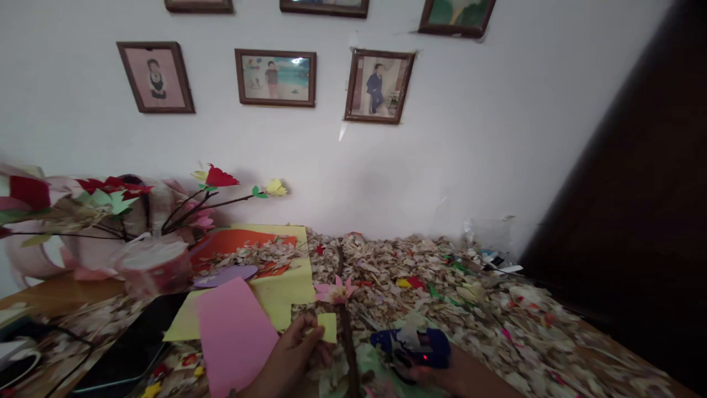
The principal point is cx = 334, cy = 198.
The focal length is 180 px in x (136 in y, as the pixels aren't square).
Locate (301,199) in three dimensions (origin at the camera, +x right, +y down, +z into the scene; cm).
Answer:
(-11.2, 0.5, 59.2)

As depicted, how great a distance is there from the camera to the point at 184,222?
0.480 metres

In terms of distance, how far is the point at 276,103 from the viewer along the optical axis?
1.562ft

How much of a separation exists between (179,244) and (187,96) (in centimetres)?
49.2

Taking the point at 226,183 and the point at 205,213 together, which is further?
the point at 205,213

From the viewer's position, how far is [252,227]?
0.610 metres

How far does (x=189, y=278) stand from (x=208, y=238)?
189mm

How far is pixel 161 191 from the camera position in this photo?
44.5 centimetres

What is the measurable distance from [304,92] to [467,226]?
73.0 centimetres

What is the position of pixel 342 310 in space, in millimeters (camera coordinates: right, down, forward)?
(14, 293, 348)

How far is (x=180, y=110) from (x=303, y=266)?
64.0cm

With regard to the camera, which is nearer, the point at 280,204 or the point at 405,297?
the point at 405,297

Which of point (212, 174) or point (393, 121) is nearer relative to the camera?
point (212, 174)

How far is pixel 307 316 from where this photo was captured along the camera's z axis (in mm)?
282

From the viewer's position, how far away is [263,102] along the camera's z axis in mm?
475

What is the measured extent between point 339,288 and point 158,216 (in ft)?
1.629

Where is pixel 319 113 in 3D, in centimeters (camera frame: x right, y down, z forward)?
(-4.3, -31.5, 48.8)

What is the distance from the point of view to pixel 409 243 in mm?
623

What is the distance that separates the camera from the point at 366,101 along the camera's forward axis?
46.0 cm

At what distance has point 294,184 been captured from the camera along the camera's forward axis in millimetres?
574

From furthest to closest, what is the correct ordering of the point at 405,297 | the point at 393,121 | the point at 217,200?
the point at 217,200
the point at 393,121
the point at 405,297

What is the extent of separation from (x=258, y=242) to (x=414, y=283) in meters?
0.469

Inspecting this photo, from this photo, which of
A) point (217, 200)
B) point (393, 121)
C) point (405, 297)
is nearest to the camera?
point (405, 297)
